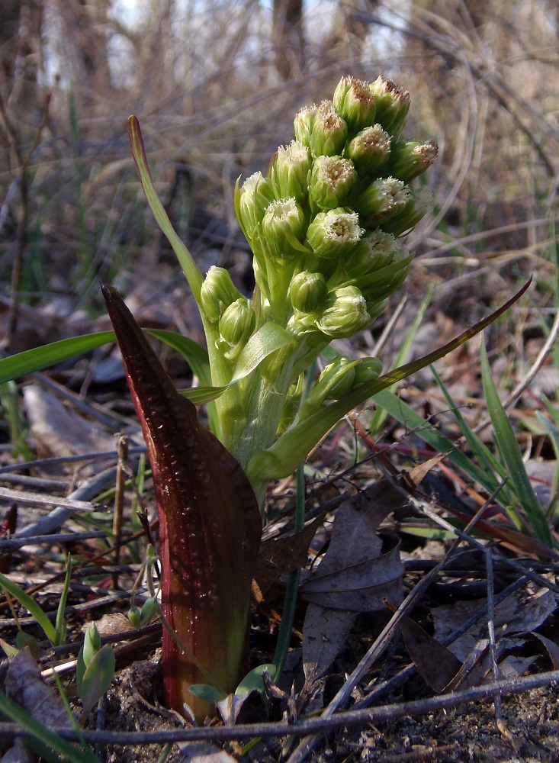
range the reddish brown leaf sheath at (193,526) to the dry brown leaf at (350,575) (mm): 44
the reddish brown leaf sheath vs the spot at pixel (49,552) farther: spot at pixel (49,552)
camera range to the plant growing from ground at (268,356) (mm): 168
